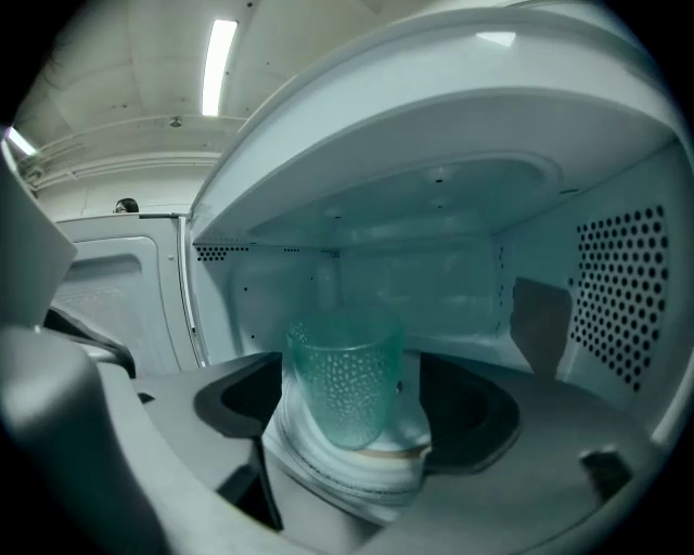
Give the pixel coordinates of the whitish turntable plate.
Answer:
(350, 468)

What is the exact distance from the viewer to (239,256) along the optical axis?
16.4 cm

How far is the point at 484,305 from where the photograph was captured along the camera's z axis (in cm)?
20.3

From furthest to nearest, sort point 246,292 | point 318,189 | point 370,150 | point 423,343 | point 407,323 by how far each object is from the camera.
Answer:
point 407,323
point 423,343
point 246,292
point 318,189
point 370,150

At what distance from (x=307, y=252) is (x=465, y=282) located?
0.259m

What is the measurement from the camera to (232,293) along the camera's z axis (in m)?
0.162

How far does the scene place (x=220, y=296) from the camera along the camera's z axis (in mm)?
146

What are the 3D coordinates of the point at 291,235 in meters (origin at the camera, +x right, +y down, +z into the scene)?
(-0.070, -0.050, 0.195)

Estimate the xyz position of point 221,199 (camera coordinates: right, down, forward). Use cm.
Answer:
(-6.8, -4.1, 7.1)

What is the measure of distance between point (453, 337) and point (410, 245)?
17.1 centimetres

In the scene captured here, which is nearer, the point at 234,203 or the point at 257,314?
the point at 234,203

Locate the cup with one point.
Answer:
(345,377)

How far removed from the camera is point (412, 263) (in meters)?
0.267

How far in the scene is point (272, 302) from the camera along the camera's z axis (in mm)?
220

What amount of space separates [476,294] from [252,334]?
0.323 m

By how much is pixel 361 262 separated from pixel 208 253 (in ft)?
0.814

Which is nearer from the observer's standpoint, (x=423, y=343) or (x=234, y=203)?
(x=234, y=203)

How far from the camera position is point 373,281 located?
0.309 meters

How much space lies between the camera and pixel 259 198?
0.064 meters
